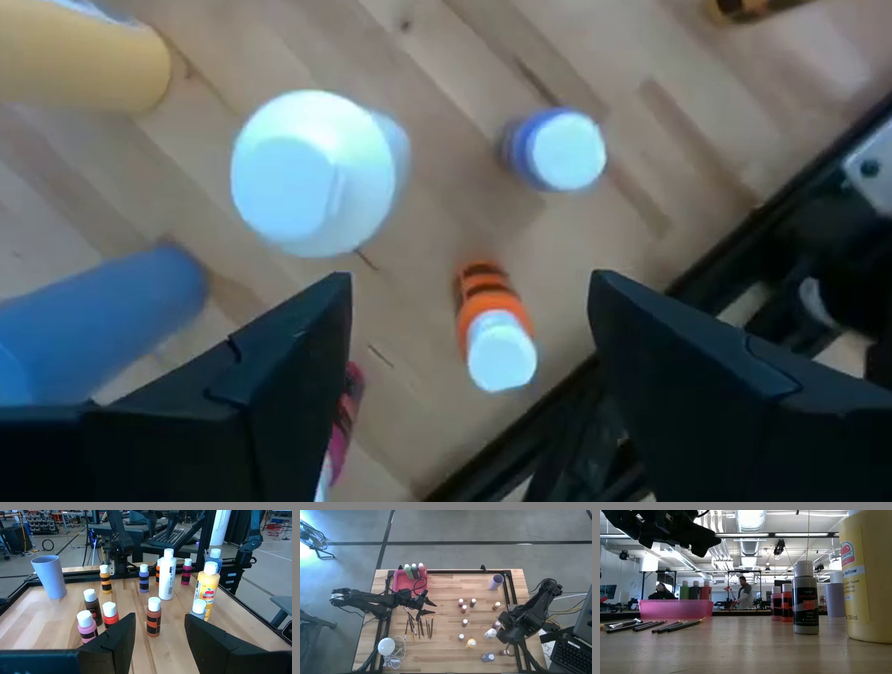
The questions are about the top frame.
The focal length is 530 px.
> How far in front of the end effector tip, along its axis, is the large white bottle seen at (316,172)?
about 0.030 metres
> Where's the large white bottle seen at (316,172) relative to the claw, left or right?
left
